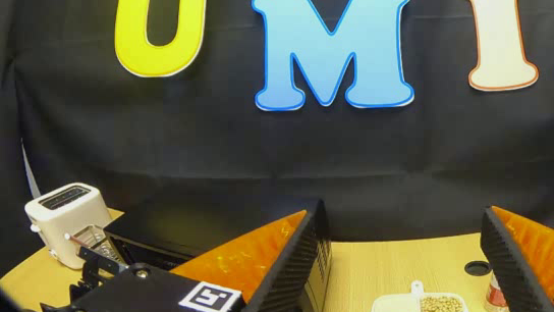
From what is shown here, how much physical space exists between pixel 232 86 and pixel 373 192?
401mm

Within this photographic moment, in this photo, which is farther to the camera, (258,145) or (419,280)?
(258,145)

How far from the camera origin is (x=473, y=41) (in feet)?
1.831

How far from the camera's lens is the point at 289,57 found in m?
0.659

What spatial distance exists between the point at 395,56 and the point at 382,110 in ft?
0.436

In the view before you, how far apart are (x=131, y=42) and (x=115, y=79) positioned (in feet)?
0.376

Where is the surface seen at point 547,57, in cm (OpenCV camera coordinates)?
(59.7, -22.7, 51.0)

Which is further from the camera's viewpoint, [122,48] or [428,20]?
[122,48]

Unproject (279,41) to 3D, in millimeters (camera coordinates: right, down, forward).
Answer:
(-3, -269, 654)

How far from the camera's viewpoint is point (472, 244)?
0.590 m

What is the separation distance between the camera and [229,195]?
770mm

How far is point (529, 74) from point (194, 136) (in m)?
0.785

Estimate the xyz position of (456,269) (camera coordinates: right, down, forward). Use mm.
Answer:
(312, 270, 531)

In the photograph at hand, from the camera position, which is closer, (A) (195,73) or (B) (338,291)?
(B) (338,291)

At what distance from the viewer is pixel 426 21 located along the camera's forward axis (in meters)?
0.575

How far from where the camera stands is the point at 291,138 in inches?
27.77

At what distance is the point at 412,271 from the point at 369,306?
127mm

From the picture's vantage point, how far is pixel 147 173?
81.0 centimetres

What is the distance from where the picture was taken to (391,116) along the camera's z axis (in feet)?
2.114

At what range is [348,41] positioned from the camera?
2.038ft

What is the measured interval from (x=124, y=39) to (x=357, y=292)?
807mm
